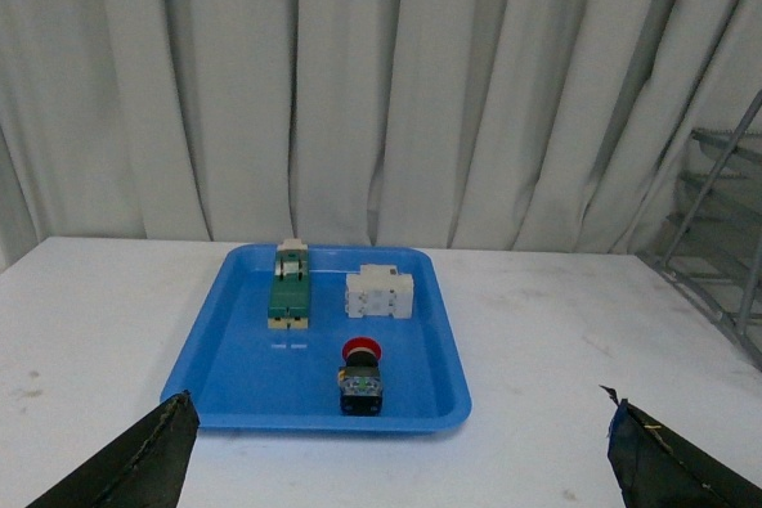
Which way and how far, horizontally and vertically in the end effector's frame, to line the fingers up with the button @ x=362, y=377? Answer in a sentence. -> Move 0.1 inches to the right and 8.8 inches down.
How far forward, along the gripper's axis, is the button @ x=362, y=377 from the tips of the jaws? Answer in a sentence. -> That'd be 10.9 inches.
